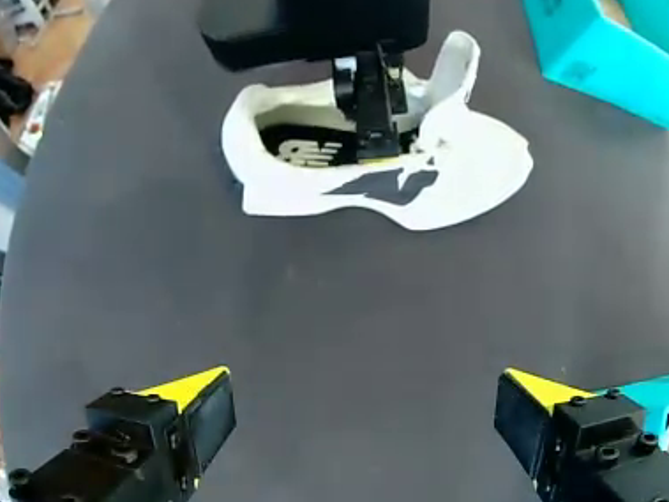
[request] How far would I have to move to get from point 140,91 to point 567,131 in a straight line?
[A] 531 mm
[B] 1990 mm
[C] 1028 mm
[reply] [A] 531 mm
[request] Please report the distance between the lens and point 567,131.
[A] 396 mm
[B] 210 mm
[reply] [A] 396 mm
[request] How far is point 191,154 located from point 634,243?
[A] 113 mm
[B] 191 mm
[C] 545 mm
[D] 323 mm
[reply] [C] 545 mm
